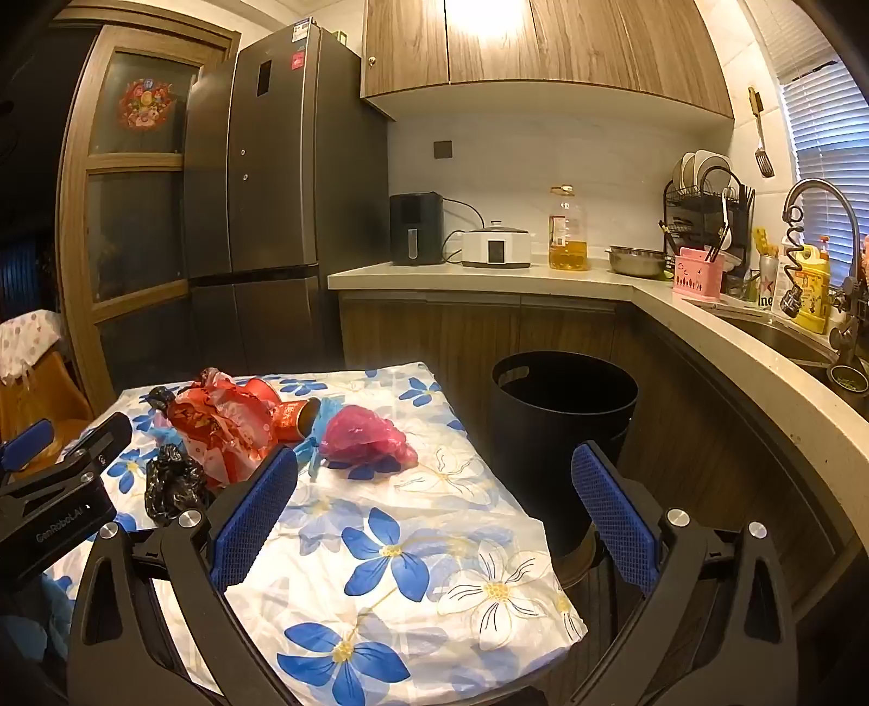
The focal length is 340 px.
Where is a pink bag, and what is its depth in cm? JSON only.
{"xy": [367, 437], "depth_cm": 36.0}
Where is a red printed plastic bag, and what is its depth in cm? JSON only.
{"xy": [223, 424], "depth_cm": 31.5}
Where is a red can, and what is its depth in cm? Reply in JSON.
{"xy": [294, 418], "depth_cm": 38.6}
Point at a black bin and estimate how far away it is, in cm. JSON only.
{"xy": [562, 424], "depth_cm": 36.7}
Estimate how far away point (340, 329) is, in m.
1.191
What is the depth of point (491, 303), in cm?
99.0
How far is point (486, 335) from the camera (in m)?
1.026
